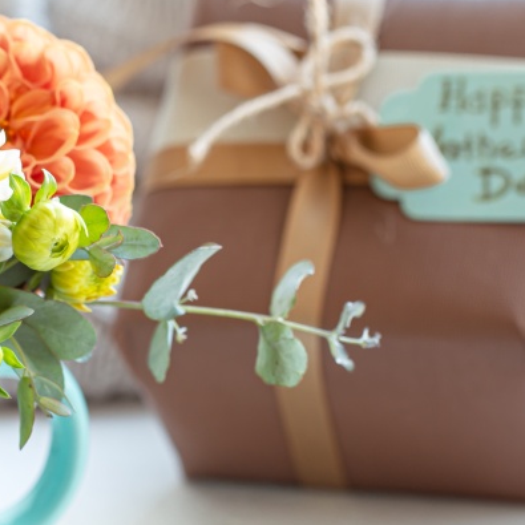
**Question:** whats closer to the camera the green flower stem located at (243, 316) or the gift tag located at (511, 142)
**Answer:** The green flower stem is nearer.

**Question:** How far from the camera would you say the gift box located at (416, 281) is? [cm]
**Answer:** 74.0 cm, roughly.

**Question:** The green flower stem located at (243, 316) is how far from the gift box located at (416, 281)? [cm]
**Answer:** Roughly 16.5 cm in a straight line.

